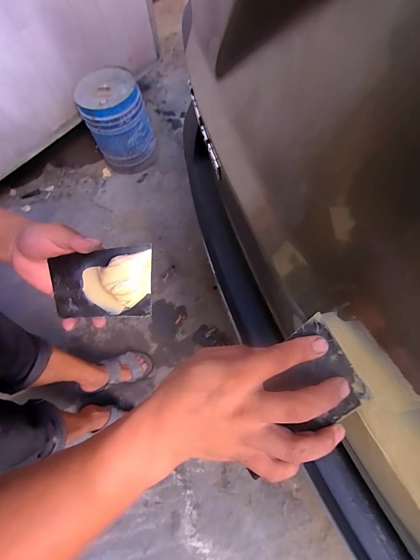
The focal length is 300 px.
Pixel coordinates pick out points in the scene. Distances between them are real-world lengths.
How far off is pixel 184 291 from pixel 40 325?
1.831 feet

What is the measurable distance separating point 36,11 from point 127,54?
32.1 cm

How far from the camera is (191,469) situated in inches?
37.96

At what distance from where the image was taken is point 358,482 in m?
0.348

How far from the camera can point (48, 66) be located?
1.124 m

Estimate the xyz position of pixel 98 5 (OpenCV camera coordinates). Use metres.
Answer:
(-0.400, -0.988, 1.067)

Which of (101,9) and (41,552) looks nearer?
(41,552)

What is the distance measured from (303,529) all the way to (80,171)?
1695 millimetres

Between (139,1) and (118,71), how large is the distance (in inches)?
10.22

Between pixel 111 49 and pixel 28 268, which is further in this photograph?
pixel 111 49

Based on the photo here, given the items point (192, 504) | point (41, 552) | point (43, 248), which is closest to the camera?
point (41, 552)

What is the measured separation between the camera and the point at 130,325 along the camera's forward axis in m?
1.151

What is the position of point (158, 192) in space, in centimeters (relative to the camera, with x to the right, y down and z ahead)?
(-23.8, -40.2, 136.7)

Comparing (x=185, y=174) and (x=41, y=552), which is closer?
(x=41, y=552)

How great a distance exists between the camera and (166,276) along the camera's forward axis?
120.9 centimetres

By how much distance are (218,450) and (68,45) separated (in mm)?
1441

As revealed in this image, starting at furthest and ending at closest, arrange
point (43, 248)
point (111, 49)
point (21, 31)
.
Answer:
point (111, 49), point (21, 31), point (43, 248)

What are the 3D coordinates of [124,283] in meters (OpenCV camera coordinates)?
(-0.083, 0.003, 0.288)

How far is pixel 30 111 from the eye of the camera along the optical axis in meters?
1.171

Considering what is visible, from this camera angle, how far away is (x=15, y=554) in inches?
8.05

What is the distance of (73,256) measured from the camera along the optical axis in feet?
1.065

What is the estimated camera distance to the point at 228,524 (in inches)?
34.58

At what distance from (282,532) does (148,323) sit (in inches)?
30.70
